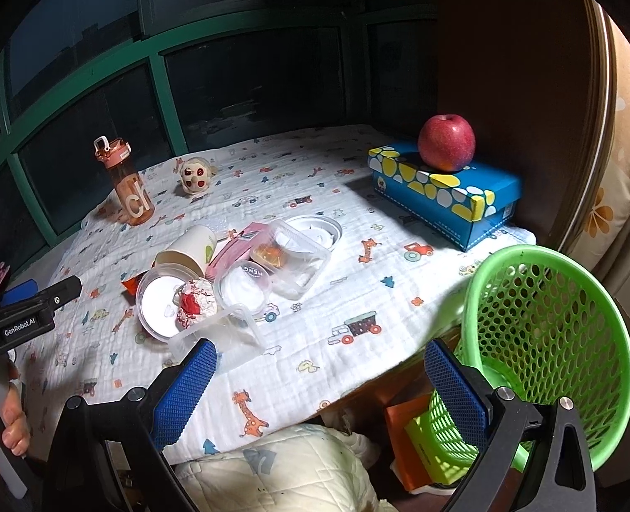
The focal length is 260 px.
Which is nearer to the camera, would you say: the quilted cushion at pixel (285,477) or the containers at pixel (293,256)?
The quilted cushion.

Find the real distance, not the image one, between the red apple at pixel (445,142) and the quilted cushion at pixel (285,477). [cm]
45.5 centimetres.

the camera and the cup at pixel (192,248) less than 13 centimetres apart?
No.

